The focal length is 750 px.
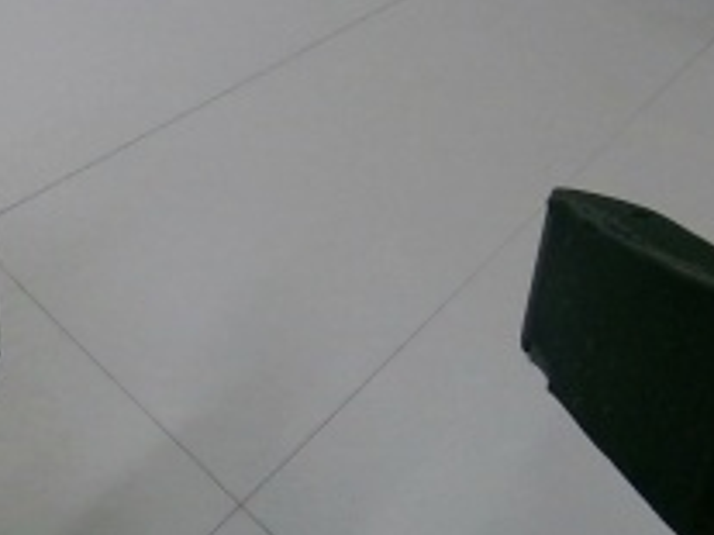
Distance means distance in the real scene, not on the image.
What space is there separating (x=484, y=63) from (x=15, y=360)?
0.197 meters

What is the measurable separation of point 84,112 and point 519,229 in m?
0.126

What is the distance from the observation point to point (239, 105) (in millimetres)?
222

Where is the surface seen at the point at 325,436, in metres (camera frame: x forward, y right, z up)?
(0.158, -0.007, -0.036)

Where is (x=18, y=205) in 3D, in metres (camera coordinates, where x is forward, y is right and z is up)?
(0.171, -0.082, 0.015)

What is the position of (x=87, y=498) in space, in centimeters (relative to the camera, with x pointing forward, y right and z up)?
(13.1, -5.0, -4.3)

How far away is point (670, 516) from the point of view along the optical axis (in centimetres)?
9.0

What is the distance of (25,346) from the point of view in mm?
147

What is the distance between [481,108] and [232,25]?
86 millimetres

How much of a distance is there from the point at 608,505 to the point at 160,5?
19.7 cm

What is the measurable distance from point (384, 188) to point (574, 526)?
0.100 metres

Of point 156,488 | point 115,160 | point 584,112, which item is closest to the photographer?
point 156,488

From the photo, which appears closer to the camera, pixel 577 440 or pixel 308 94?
pixel 577 440

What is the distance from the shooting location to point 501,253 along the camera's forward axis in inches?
8.43

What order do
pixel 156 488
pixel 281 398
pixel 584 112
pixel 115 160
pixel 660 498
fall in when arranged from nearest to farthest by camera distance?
1. pixel 660 498
2. pixel 156 488
3. pixel 281 398
4. pixel 115 160
5. pixel 584 112

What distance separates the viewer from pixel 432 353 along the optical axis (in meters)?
0.183

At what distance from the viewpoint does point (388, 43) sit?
0.269 meters

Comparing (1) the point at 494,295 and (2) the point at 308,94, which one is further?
(2) the point at 308,94

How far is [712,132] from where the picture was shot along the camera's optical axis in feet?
0.951

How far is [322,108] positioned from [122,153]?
0.220 ft

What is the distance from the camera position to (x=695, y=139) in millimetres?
283

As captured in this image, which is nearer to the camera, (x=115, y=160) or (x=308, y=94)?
(x=115, y=160)

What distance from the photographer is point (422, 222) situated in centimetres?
21.3
